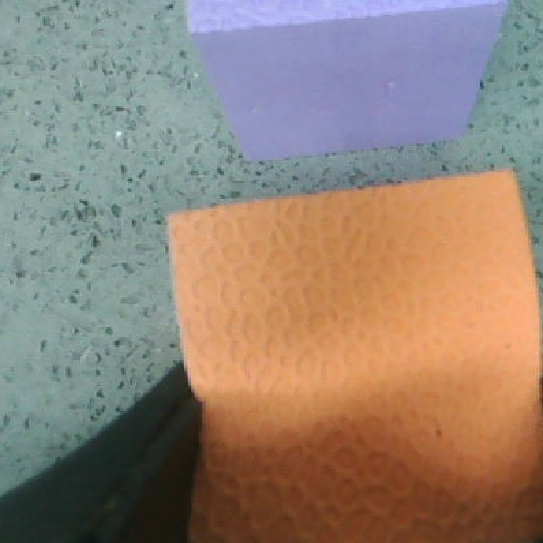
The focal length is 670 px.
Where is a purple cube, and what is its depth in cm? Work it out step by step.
Pixel: (352, 51)
Opposite edges: (202, 55), (489, 55)
Size in pixels = 489 − 202 = 287 px
Physical size ≈ 5.8 cm
Depth = focal length × physical size / size in pixels = 670 × 5.8 / 287 = 13.5 cm
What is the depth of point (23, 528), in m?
0.068
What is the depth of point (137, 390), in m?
0.164
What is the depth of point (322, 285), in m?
0.107
